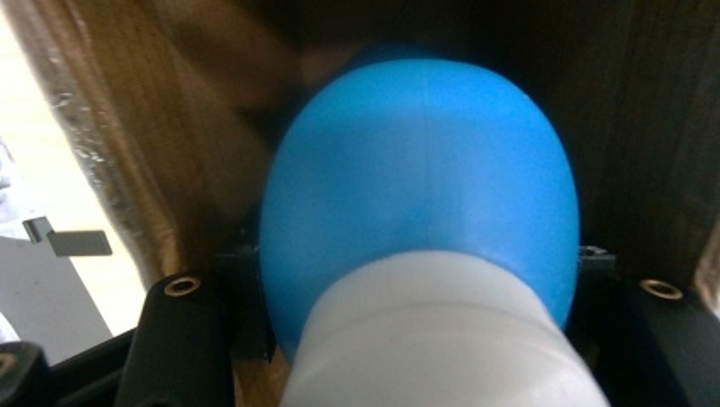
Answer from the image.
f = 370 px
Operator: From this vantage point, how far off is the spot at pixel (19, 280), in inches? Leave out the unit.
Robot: 42.9
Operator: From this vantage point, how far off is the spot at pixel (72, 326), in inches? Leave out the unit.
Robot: 45.6
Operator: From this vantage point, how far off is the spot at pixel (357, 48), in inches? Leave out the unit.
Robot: 8.3
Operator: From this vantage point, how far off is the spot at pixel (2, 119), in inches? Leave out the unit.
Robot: 9.2
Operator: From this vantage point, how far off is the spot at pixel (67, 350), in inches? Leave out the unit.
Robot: 47.4
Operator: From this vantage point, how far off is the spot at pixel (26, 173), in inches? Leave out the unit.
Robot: 9.9
